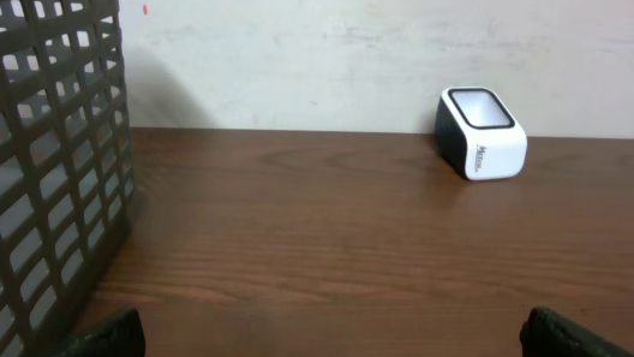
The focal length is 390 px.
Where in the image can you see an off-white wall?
(301, 48)

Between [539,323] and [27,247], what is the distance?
0.839 ft

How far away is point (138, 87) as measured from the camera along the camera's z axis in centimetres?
58.9

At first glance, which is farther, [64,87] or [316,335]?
[316,335]

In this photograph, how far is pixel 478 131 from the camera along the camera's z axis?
48.1 centimetres

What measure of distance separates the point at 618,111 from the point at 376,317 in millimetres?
590

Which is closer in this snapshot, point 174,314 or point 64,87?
point 64,87

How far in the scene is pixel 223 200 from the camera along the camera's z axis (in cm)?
45.1

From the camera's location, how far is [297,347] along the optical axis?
28.2cm

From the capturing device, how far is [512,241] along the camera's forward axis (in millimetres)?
395

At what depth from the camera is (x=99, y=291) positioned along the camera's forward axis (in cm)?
32.6

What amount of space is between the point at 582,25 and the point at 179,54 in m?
0.582

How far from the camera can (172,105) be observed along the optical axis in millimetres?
604

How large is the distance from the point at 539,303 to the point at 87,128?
0.381 m

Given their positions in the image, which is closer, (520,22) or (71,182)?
(71,182)

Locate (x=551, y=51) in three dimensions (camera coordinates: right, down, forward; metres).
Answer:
(0.349, -0.189, 0.571)

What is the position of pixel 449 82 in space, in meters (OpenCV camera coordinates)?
(0.203, -0.146, 0.594)

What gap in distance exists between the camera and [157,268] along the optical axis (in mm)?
350
